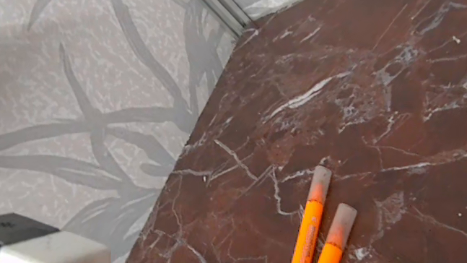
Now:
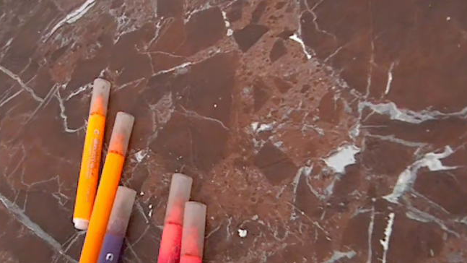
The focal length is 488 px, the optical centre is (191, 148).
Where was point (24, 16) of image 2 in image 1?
[245, 97]
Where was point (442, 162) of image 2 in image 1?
out of view
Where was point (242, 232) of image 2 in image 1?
out of view
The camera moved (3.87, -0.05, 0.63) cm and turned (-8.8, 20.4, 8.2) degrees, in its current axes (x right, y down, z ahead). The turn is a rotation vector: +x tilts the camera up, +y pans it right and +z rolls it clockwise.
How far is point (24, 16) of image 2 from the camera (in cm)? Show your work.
Same point in image 1: (245, 97)
Lens distortion: small, but non-square pixels can throw off triangulation
Depth ≈ 63.4 cm
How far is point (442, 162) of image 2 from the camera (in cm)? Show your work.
Same point in image 1: out of view, so can't triangulate
Depth ≈ 26.4 cm
